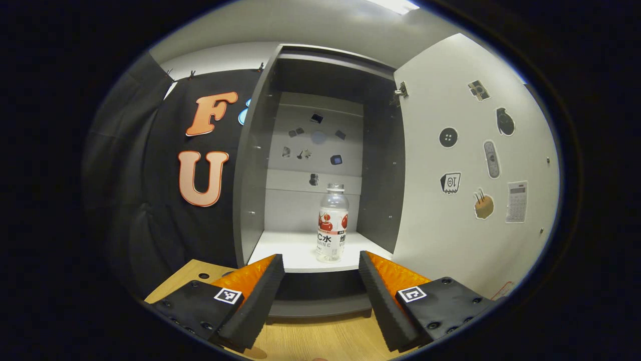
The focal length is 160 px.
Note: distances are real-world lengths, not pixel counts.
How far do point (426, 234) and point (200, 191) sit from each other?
2.938 ft

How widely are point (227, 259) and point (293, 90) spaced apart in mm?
976

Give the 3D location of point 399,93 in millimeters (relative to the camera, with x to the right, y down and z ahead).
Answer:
(222, -296, 363)

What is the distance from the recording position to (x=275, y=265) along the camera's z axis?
0.120 m

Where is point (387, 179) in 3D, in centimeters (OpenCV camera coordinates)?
(19.2, -1.4, 45.7)

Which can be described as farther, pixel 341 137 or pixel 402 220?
pixel 341 137

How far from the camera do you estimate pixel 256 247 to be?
36.7 centimetres

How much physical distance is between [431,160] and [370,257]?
267mm

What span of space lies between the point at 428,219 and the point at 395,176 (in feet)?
0.597

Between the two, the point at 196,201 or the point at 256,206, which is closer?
the point at 256,206

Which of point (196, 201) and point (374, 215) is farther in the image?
point (196, 201)

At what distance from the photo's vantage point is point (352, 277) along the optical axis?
1.661ft

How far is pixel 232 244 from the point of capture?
0.658 metres

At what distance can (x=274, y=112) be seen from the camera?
50.8 centimetres

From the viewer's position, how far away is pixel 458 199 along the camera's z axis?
20.4 centimetres

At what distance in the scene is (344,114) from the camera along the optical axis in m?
0.647

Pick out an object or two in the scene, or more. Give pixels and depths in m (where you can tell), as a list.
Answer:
- bottle [331,223]: 0.326 m
- door [475,165]

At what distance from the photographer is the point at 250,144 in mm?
281
